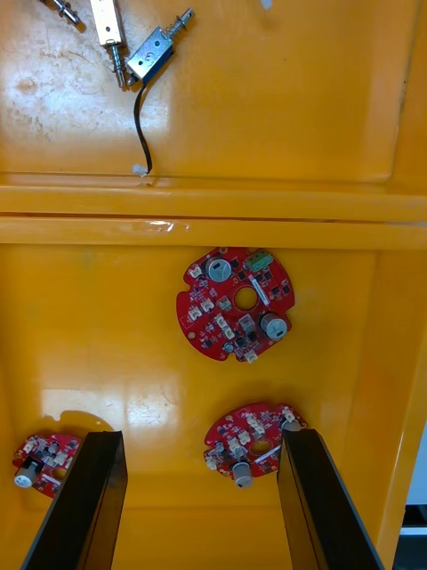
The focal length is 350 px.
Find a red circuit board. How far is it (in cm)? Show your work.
Pixel: (199, 313)
Opposite edges: (177, 301), (290, 307)
Span in pixels = √((290 − 177)² + (307 − 301)²) = 113 px
Real span ≈ 8.8 cm
Depth = focal length × real span / span in pixels = 350 × 8.8 / 113 = 27.3 cm
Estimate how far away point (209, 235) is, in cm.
19.6
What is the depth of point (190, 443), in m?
0.314
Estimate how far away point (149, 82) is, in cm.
23.0
